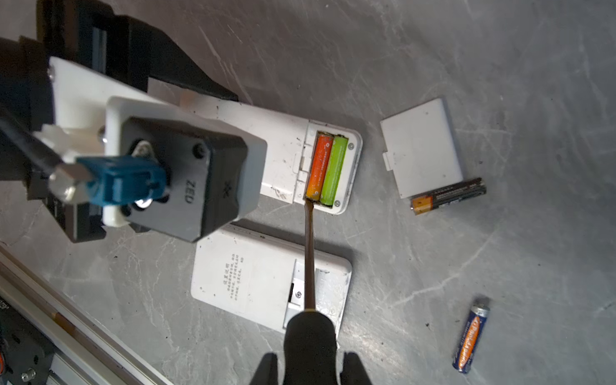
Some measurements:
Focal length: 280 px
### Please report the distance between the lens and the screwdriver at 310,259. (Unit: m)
0.138

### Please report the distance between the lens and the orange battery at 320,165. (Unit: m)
0.186

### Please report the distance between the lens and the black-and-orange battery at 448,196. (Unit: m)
0.172

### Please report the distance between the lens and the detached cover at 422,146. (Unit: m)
0.180

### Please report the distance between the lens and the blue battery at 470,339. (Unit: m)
0.171

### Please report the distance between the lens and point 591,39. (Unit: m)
0.157

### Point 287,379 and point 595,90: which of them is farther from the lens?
point 595,90

